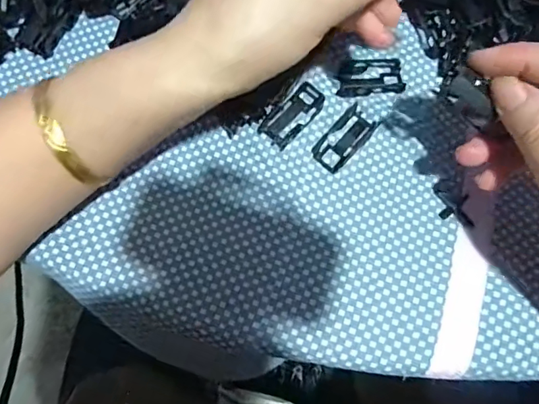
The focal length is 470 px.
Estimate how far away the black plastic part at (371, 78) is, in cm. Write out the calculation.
Opposite edges: (336, 78), (402, 78)
Real span ≈ 3.9 cm
Span in pixels = 402 - 336 = 66 px
Distance from the camera = focal length × real span / span in pixels = 470 × 3.9 / 66 = 27.8 cm
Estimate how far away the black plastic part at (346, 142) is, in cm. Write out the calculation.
Opposite edges: (378, 121), (331, 173)
Real span ≈ 4.1 cm
Span in pixels = √((378 - 331)² + (173 - 121)²) = 70 px
Distance from the camera = focal length × real span / span in pixels = 470 × 4.1 / 70 = 27.5 cm
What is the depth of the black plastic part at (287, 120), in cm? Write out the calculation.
Opposite edges: (269, 138), (318, 89)
Real span ≈ 4.0 cm
Span in pixels = √((318 - 269)² + (138 - 89)²) = 69 px
Distance from the camera = focal length × real span / span in pixels = 470 × 4.0 / 69 = 27.2 cm
